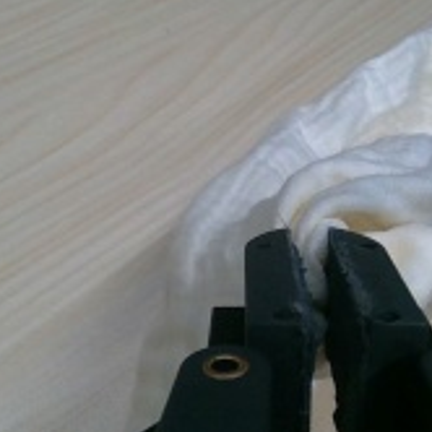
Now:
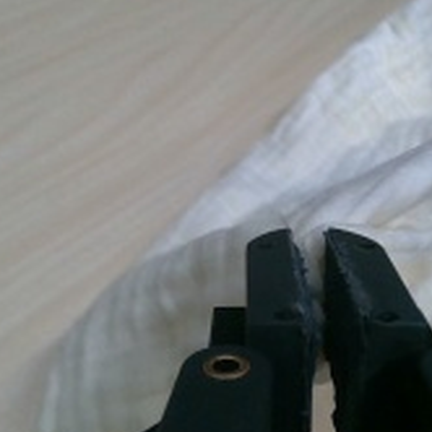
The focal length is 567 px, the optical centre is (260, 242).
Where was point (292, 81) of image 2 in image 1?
[301, 87]
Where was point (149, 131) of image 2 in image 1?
[150, 139]
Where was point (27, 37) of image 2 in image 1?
[22, 38]
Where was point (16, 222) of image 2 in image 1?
[6, 237]
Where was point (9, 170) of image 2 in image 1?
out of view
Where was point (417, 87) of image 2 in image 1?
out of view
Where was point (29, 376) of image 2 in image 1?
[17, 409]
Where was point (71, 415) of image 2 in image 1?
out of view
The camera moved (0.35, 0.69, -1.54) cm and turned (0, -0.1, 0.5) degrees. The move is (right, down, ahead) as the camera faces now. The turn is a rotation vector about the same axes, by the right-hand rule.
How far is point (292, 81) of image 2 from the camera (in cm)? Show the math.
In image 1: (301, 87)
Lens distortion: small
Without the rotation = (301, 87) rotated by (0, 0.1, -0.5) degrees = (301, 87)
Parallax in x = 301 - 292 = 9 px, too small to triangulate
Depth by eye ≈ 29.7 cm
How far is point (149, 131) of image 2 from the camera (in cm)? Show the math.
In image 1: (150, 139)
Lens distortion: small
Without the rotation = (150, 139) rotated by (0, 0.1, -0.5) degrees = (150, 140)
Parallax in y = 140 - 131 = 9 px, too small to triangulate
Depth by eye ≈ 26.0 cm
